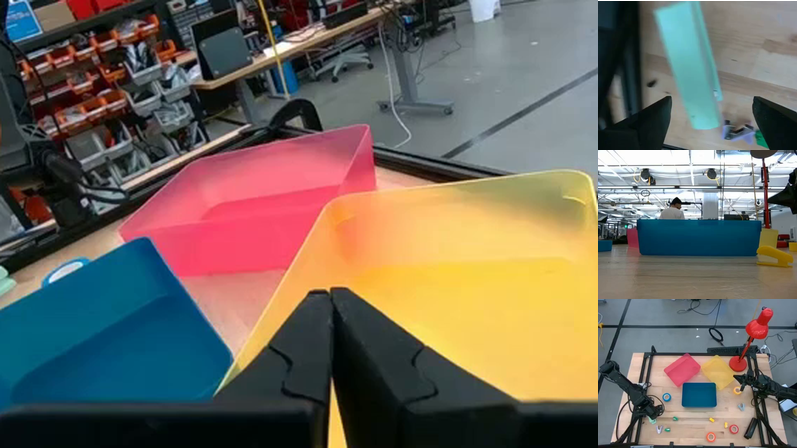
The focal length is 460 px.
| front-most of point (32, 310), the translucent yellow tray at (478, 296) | The translucent yellow tray at (478, 296) |
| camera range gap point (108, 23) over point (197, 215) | 1.51 m |
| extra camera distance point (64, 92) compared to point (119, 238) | 1.50 m |
